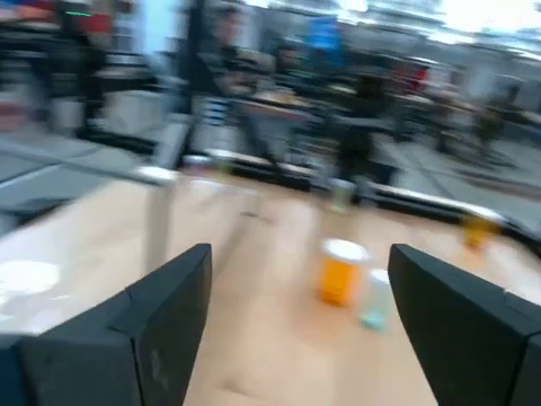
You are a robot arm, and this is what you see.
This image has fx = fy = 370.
Along the camera's viewing axis, the spot at (x=510, y=86) is 414 cm out.
Seen from the camera, the spot at (x=512, y=204) lies at a depth of 395 cm.
In camera coordinates, the spot at (x=497, y=186) has a depth of 424 cm.
By my estimate, the spot at (x=329, y=17) is 319 cm from the camera.
